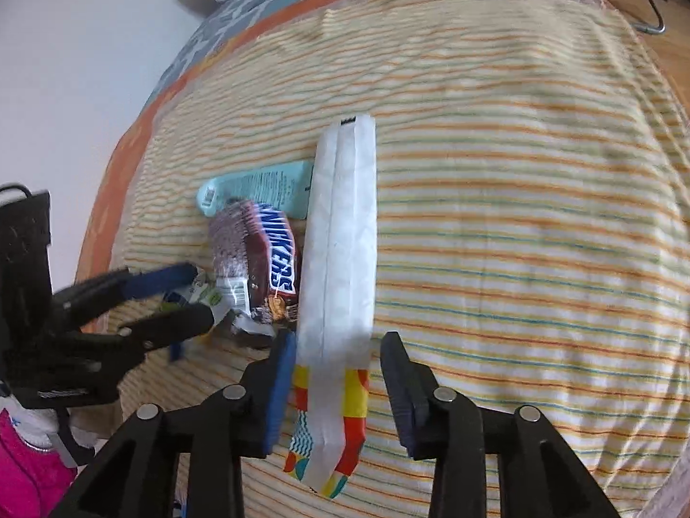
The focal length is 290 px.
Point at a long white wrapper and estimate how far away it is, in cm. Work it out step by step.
Pixel: (337, 295)
Opposite edges: (299, 300), (374, 305)
Size in the image = sqrt((374 - 299)**2 + (305 - 300)**2) = 75 px
Physical size ~ 3.3 cm
Distance = focal length * physical size / size in the image = 290 * 3.3 / 75 = 12.8 cm
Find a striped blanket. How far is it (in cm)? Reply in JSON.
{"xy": [544, 192], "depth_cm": 11.2}
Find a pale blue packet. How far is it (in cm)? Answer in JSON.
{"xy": [281, 185], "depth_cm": 18.2}
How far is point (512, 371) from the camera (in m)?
0.10
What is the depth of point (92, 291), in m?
0.15
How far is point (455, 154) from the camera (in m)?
0.14
